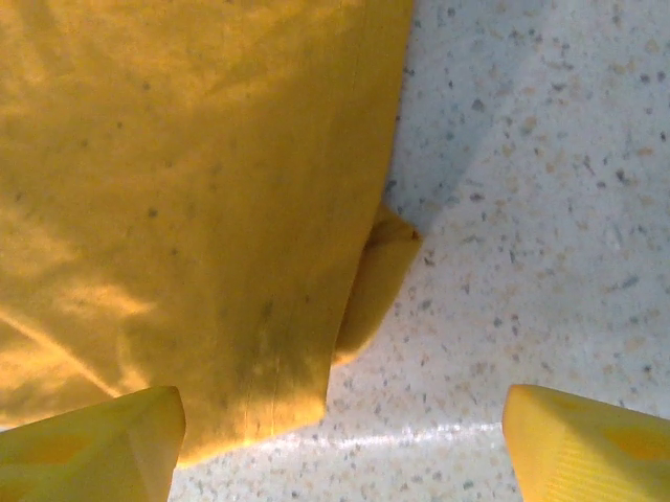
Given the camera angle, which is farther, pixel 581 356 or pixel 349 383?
pixel 349 383

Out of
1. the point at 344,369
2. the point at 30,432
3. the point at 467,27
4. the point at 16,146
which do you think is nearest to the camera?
the point at 30,432

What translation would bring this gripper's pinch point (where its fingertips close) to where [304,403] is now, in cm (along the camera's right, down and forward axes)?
(-1.1, 1.0, 3.0)

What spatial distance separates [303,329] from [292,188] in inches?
1.70

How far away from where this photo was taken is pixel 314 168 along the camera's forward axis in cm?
12.4

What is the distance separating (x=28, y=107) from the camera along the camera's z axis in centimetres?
15.0

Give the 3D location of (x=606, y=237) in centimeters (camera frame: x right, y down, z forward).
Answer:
(7.0, -0.4, 10.5)

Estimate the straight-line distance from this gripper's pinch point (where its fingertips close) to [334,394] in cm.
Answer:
4.3

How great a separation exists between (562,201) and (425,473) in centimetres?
9.2

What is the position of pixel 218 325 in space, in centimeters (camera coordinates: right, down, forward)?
(-3.9, 2.3, 13.4)

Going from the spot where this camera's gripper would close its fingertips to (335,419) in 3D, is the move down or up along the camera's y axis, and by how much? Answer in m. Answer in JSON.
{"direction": "down", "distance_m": 0.020}

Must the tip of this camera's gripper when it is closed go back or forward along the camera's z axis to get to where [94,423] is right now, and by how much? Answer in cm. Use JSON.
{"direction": "back", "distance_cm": 2.0}

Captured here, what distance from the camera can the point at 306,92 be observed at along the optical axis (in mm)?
121

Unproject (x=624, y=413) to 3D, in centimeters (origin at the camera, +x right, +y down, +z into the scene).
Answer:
(5.3, 2.9, 7.4)

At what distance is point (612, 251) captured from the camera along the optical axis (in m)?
0.10

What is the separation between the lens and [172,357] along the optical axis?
137 millimetres

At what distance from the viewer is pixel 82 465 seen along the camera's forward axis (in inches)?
2.38

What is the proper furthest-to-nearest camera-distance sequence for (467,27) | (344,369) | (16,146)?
1. (16,146)
2. (344,369)
3. (467,27)

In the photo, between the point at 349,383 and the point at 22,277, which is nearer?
the point at 349,383

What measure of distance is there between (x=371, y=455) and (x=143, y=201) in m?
0.12

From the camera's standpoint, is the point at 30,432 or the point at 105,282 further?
the point at 105,282

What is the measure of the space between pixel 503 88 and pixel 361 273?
0.206 ft

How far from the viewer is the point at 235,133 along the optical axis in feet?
0.42

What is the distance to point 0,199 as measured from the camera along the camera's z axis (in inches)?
6.13

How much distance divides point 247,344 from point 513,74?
0.355ft

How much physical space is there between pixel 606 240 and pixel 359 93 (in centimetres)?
7.7

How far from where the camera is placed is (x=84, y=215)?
14.9 centimetres
